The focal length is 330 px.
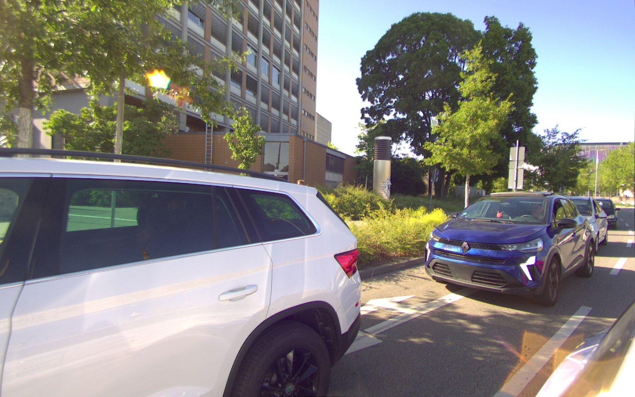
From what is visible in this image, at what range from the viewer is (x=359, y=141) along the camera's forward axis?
23.0 metres

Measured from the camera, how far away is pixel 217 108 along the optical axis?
4.47 m

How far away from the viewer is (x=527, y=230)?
4.69 meters

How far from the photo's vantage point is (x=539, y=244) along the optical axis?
4.36 m

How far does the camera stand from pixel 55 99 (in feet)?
15.0

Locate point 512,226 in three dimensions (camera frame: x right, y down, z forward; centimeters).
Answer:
(289, 45, 476)

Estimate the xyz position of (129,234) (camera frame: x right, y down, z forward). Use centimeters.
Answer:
(-154, 32, 276)

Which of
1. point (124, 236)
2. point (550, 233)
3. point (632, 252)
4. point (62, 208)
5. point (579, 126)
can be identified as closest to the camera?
point (62, 208)

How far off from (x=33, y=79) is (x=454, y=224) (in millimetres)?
6029

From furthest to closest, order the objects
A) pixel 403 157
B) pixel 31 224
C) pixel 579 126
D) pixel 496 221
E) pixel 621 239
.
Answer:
pixel 403 157
pixel 579 126
pixel 621 239
pixel 496 221
pixel 31 224

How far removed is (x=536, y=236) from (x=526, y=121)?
97.1 feet

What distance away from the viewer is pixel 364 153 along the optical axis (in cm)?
2269

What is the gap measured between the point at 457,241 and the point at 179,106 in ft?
14.8

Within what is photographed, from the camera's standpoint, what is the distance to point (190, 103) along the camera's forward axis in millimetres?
4401

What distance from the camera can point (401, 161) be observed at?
44.1 m

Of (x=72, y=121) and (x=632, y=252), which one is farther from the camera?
(x=72, y=121)

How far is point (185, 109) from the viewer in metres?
4.85

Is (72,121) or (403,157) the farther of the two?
(403,157)

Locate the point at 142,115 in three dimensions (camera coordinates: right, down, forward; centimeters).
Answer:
(-1063, -470, 2040)

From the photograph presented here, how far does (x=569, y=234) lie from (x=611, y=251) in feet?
19.7

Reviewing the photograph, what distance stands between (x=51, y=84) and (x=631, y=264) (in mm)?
11399

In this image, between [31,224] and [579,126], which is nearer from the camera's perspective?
[31,224]

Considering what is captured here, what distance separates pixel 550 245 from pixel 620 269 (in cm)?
400
